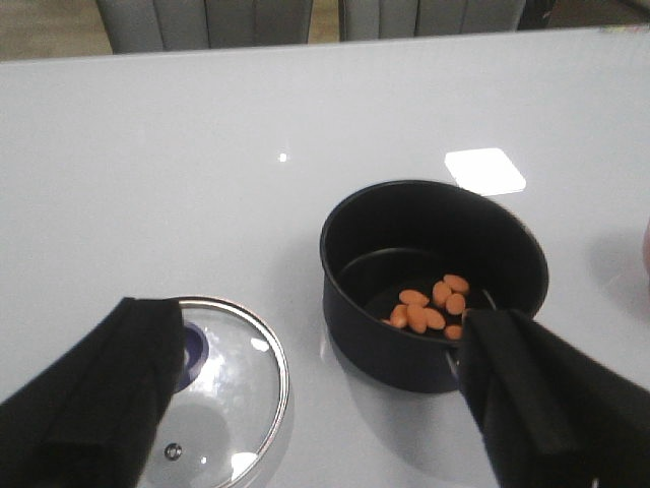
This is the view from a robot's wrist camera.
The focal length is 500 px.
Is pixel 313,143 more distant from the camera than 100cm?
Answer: No
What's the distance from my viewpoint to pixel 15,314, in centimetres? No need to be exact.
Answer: About 42cm
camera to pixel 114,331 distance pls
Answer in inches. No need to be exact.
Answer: About 4in
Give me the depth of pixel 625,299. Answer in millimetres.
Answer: About 458mm
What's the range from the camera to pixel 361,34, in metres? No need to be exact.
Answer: About 1.20m
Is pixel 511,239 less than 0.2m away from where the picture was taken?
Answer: No
